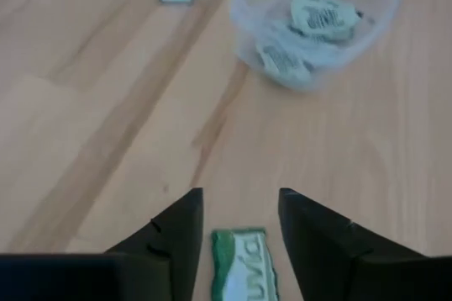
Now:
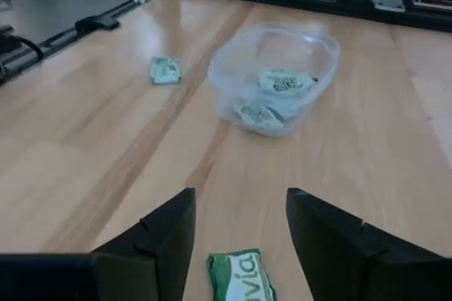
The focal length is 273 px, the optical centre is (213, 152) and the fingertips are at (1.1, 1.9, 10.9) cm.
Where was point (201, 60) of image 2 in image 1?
out of view
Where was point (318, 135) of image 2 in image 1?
[350, 93]
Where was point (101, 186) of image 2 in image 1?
[98, 139]
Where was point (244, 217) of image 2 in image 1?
[254, 189]
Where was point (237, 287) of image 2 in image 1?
[239, 271]
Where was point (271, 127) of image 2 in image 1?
[297, 79]
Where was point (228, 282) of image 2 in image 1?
[230, 264]
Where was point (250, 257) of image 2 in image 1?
[256, 239]
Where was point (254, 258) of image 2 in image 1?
[260, 240]
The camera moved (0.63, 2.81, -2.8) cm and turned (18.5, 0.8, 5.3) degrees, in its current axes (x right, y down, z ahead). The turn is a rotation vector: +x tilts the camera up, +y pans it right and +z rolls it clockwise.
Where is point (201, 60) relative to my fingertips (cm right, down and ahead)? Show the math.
Match in image 1: out of view, so can't triangulate
Estimated depth ≈ 32.9 cm
Right of the camera = (x − centre x) × depth ÷ focal length = (201 − 213) × 32.9 ÷ 273 = -1.4 cm
Down from the camera = (y − centre y) × depth ÷ focal length = (60 − 152) × 32.9 ÷ 273 = -11.1 cm
From the fingertips = (right, down, depth) − fingertips = (-1.4, -11.1, 32.9) − (1.1, 1.9, 10.9) = (-2.5, -13.0, 22.0) cm
Between the fingers? no
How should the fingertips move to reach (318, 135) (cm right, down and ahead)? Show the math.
Match in image 1: (350, 93)
Lens distortion: small
Corrected for the turn = (350, 93) rotated by (-18.5, -0.8, -5.3) degrees = (340, 170)
Disparity in y = 170 − 135 = 35 px
Pixels from centre = 170 − 152 = 18 px
Depth = (focal length × move down − pixels from centre × move ahead) ÷ disparity = (273 × 2.81 − 18 × (-2.8)) ÷ 35 = (767.13 − (-50.4)) ÷ 35 = 817.53 ÷ 35 = 23.4 cm
Right of the camera = (x − centre x) × depth ÷ focal length = (318 − 213) × 23.4 ÷ 273 = 9.0 cm
Down from the camera = (y − centre y) × depth ÷ focal length = (135 − 152) × 23.4 ÷ 273 = -1.5 cm
From the fingertips = (right, down, depth) − fingertips = (9.0, -1.5, 23.4) − (1.1, 1.9, 10.9) = (7.9, -3.4, 12.5) cm
Between the fingers? no
